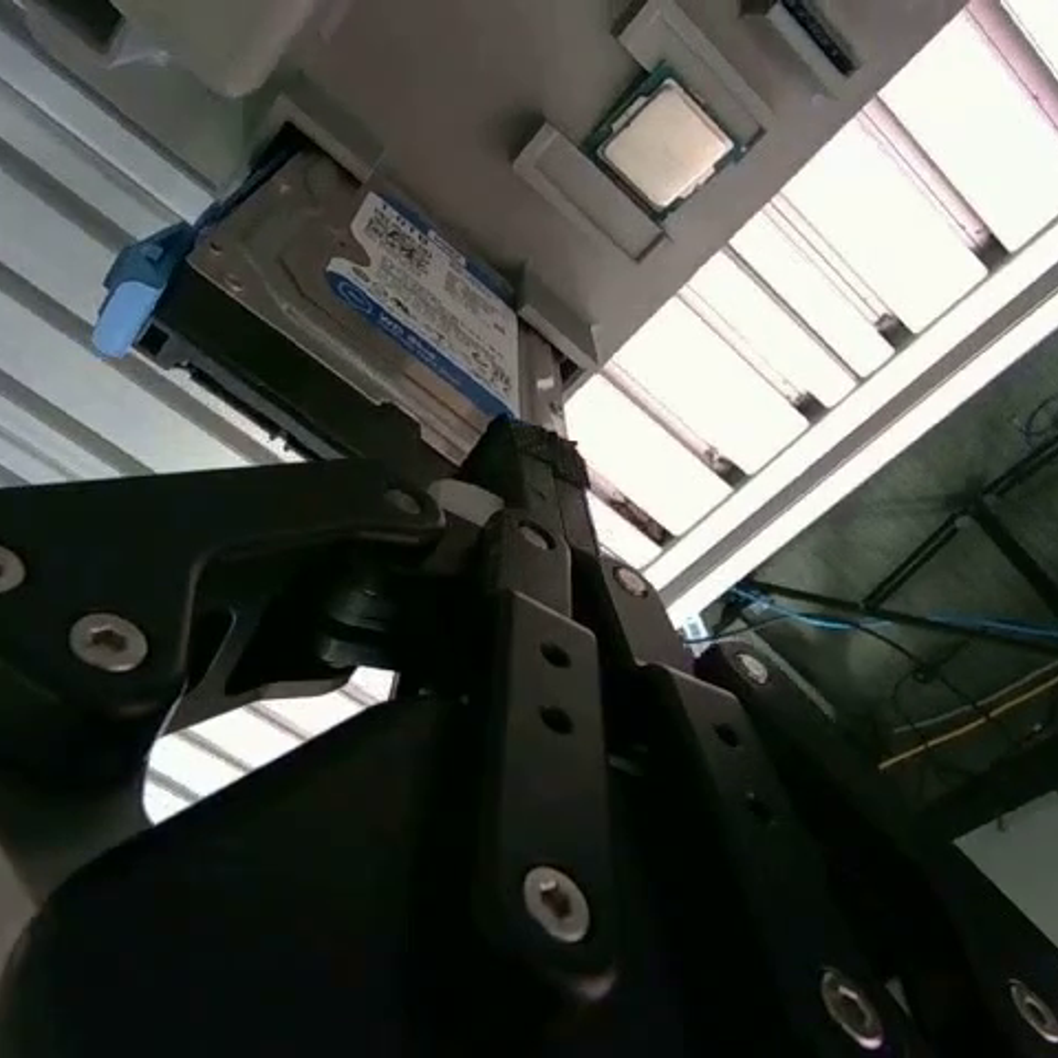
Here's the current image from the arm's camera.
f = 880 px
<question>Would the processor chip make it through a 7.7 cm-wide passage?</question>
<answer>Yes</answer>
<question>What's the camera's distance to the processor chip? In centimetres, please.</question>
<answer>27.3 cm</answer>
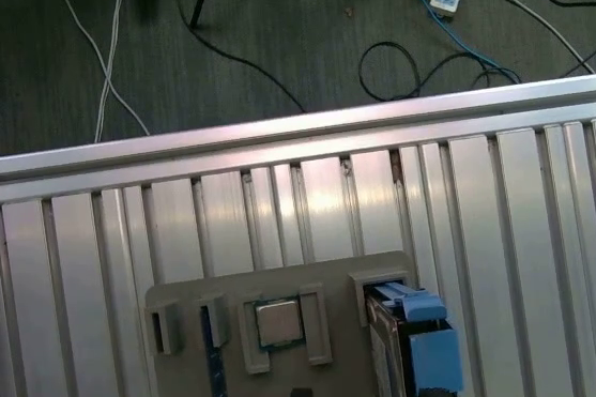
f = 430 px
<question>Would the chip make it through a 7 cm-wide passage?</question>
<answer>Yes</answer>
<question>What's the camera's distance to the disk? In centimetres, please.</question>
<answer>17.8 cm</answer>
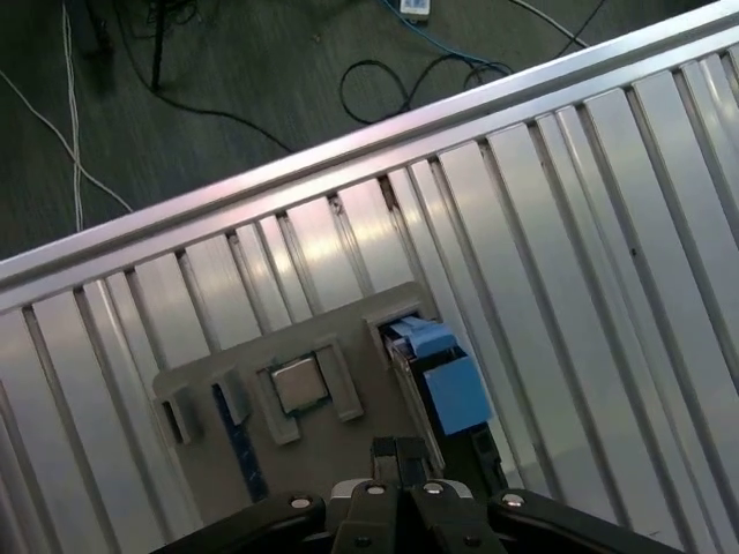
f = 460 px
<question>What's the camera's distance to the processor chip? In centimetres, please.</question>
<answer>31.8 cm</answer>
